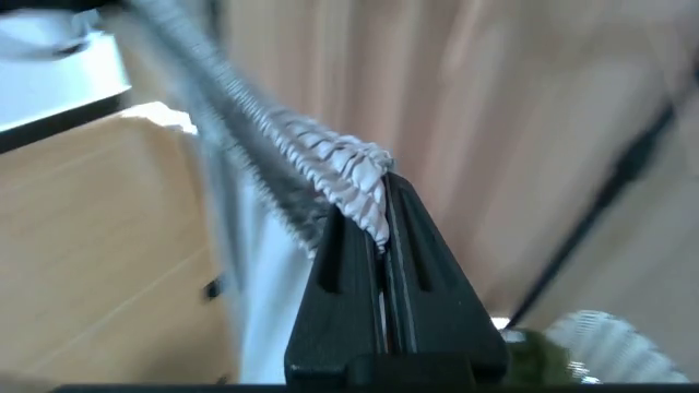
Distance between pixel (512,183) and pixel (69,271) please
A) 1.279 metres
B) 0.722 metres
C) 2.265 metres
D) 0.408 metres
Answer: A
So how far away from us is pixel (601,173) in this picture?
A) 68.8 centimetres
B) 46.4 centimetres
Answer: A
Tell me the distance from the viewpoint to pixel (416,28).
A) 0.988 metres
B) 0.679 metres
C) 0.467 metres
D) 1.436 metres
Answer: B
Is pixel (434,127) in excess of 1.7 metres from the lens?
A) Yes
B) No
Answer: B
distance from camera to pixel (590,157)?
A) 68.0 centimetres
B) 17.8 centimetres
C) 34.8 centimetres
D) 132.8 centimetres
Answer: A
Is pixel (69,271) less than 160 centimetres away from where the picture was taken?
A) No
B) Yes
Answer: B
